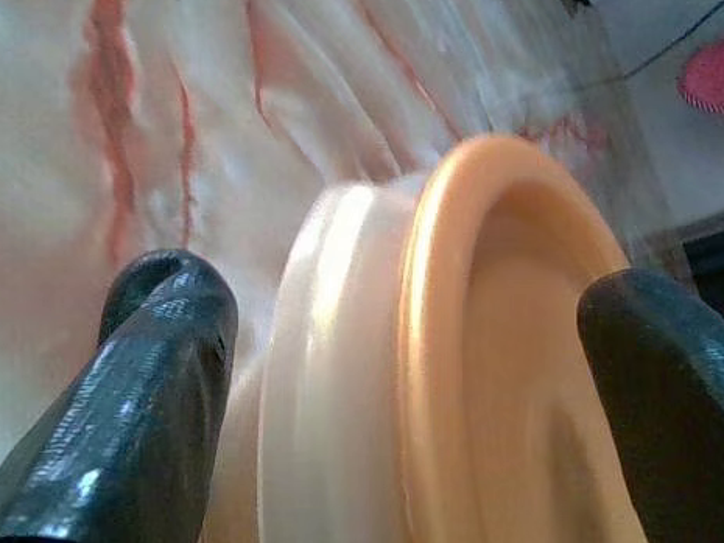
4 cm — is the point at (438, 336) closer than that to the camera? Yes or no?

No.

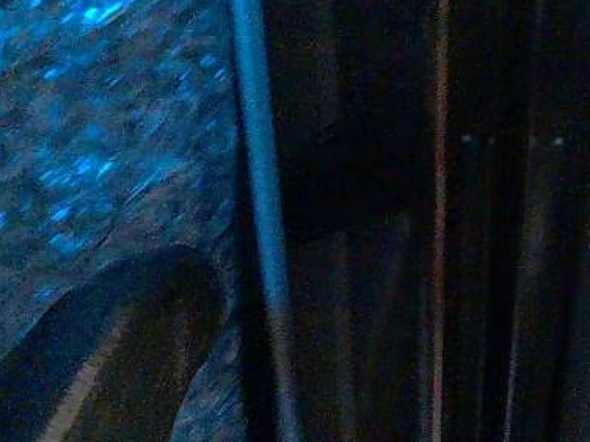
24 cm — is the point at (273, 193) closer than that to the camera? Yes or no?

Yes.

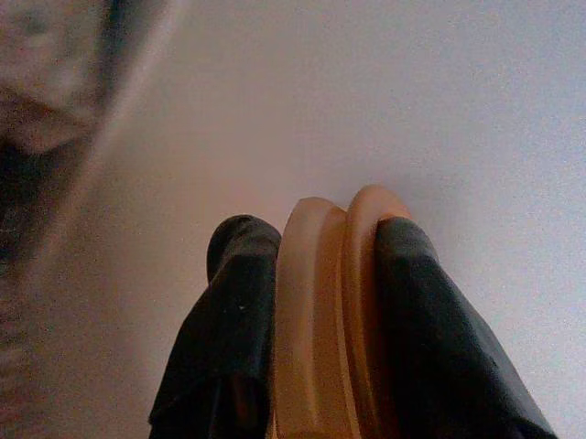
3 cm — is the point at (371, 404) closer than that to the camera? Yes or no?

No.

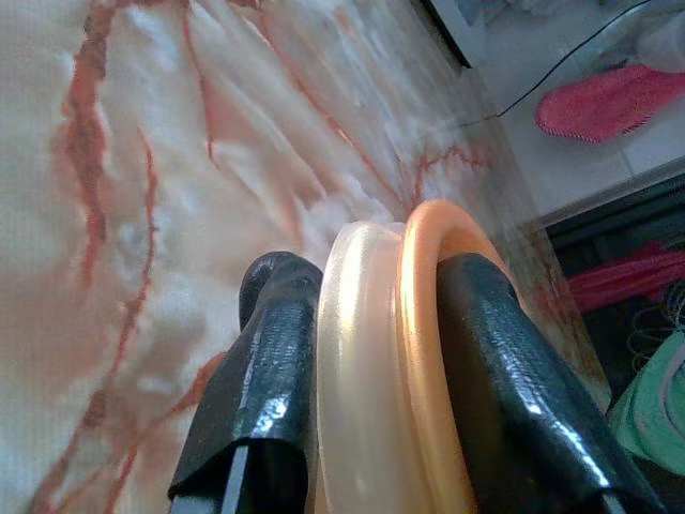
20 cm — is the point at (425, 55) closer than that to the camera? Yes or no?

No.

